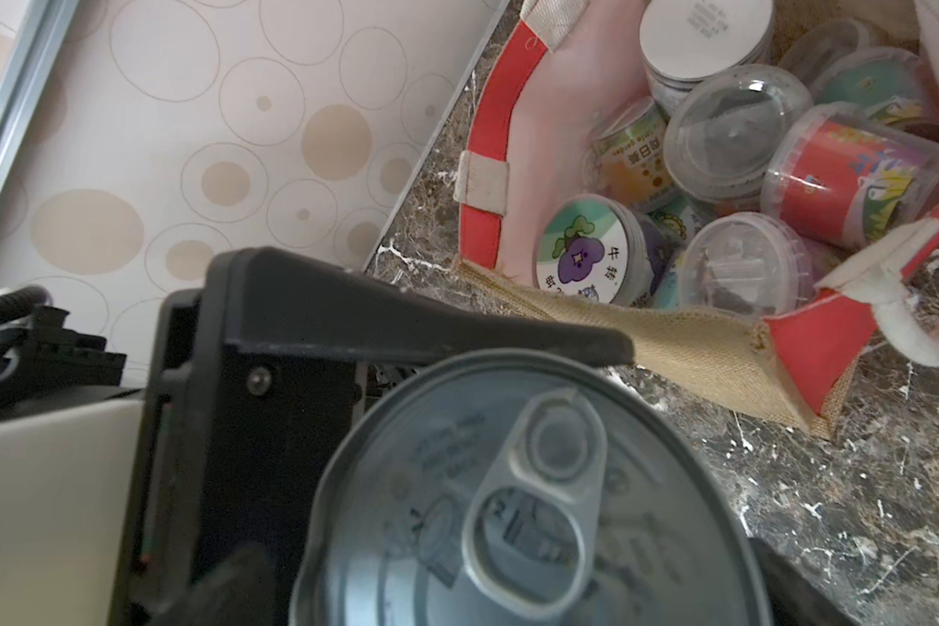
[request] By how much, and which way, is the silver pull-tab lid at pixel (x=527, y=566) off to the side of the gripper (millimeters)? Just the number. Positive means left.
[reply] -4
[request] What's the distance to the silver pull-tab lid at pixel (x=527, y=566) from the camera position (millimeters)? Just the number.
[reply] 76
